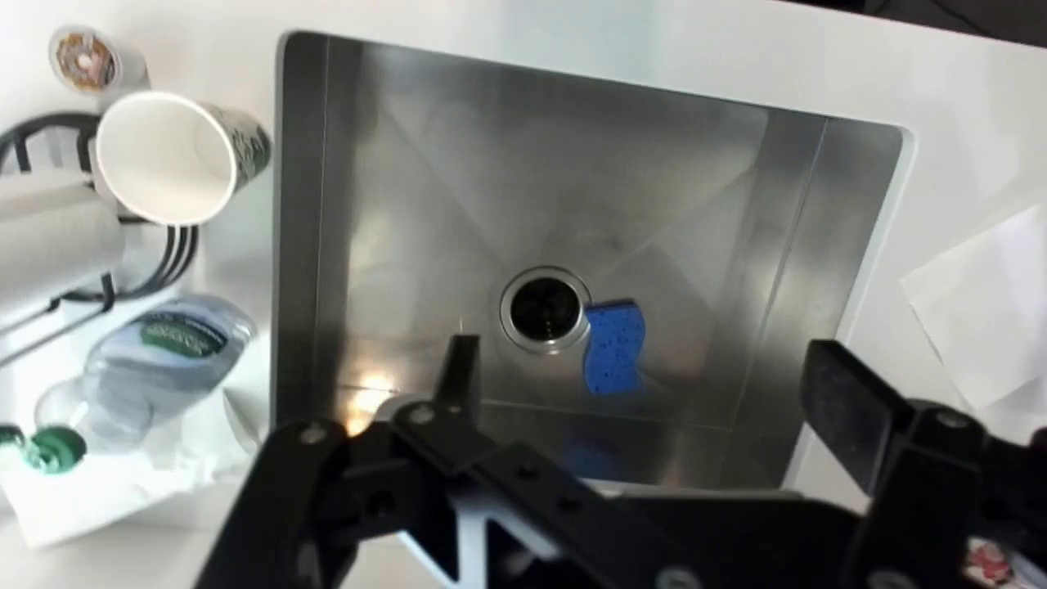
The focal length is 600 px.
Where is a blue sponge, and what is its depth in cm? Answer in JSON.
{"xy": [613, 348], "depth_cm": 76.0}
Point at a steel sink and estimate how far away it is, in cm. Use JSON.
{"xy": [655, 163], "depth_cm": 69.8}
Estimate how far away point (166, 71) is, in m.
0.478
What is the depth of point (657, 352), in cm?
78.0
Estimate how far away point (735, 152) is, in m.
0.697
